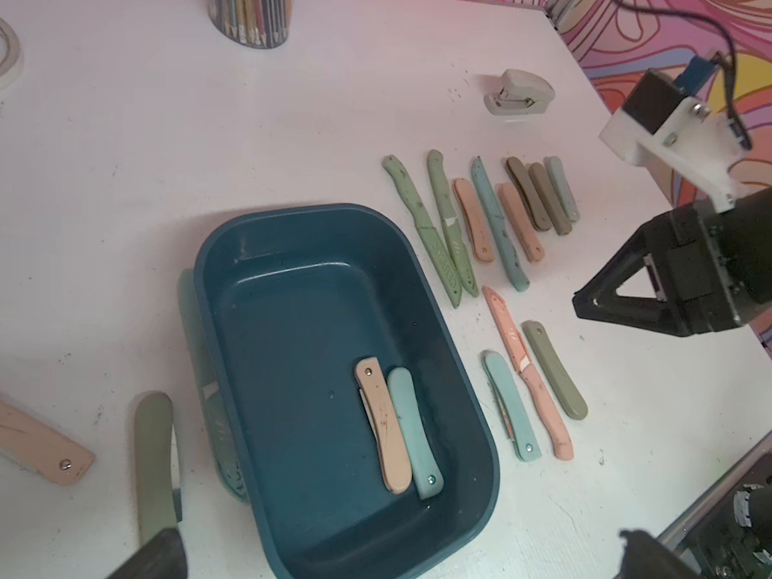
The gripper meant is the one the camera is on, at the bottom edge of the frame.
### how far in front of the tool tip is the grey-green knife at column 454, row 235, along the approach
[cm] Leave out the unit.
36.8

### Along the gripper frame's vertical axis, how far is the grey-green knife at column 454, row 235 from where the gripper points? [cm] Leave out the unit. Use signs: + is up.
-5.4

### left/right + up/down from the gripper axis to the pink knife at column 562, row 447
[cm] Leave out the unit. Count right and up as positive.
+14.9, -19.6

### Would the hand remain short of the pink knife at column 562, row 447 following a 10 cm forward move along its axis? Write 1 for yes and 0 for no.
1

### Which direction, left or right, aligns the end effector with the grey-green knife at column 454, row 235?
right

